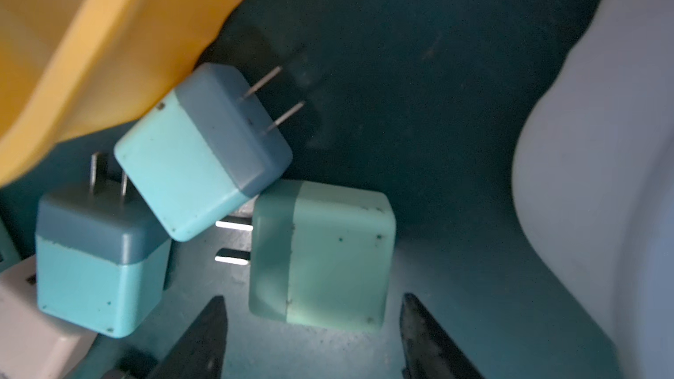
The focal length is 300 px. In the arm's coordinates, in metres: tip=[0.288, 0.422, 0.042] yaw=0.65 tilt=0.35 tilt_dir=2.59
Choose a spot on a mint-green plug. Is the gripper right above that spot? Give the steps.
Mint-green plug: at (321, 257)
Spot straight below the gripper: (322, 320)
Error right in the picture ≈ 0.000 m
Error up in the picture ≈ 0.019 m
Picture right, in the arm's axes = (cos(yaw), sin(yaw)) = (cos(0.65), sin(0.65)) = (0.796, 0.605)
Picture up, in the arm's axes = (-sin(yaw), cos(yaw)) = (-0.605, 0.796)
Move = error right × picture right + error up × picture up = 0.000 × (0.796, 0.605) + 0.019 × (-0.605, 0.796) = (-0.011, 0.015) m
Target = tip + move = (0.288, 0.422) + (-0.011, 0.015) = (0.277, 0.437) m
Distance to move = √((-0.011)² + 0.015²) = 0.019 m
Lined up (within 0.02 m)? 0.019 < 0.02, so yes
